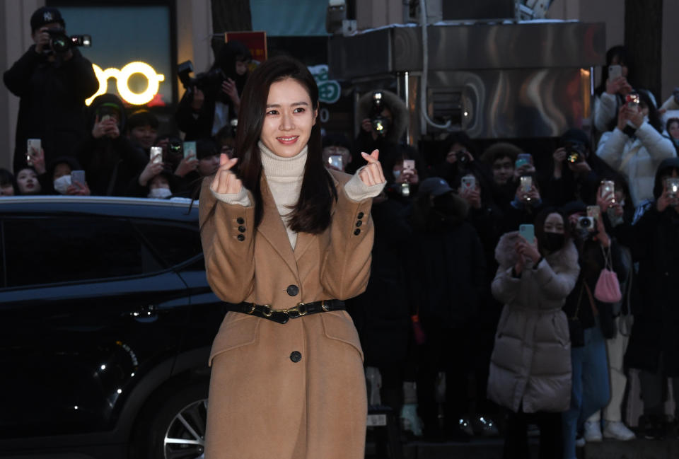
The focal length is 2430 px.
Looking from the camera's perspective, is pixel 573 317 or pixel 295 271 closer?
pixel 295 271

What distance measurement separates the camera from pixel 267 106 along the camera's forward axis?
8078 mm

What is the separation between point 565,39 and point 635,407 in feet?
13.0

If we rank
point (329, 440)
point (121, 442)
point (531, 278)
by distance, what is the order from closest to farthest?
point (329, 440) → point (121, 442) → point (531, 278)

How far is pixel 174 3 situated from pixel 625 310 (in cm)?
1599

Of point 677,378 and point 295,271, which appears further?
point 677,378

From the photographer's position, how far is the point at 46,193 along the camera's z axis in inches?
657

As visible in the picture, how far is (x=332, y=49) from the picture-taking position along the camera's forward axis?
2117 centimetres

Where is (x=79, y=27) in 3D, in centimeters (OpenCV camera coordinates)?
(-338, -262, 3161)

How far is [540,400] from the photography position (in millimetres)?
14852

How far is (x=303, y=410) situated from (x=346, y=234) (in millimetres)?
592

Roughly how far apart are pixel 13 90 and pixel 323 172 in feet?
32.7

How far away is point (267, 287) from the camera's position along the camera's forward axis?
792 cm

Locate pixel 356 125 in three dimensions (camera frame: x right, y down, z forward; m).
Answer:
(0.14, -0.85, 19.78)

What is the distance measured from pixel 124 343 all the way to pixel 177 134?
60.2 ft

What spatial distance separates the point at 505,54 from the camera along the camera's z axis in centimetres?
1992

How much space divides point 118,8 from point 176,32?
0.82 metres

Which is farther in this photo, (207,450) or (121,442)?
(121,442)

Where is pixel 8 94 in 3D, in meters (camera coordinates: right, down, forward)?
(-4.13, -1.69, 30.37)

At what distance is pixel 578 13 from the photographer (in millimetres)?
32594

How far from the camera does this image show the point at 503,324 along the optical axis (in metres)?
15.6

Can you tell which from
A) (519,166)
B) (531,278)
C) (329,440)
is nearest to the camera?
(329,440)

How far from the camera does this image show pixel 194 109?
19500 mm
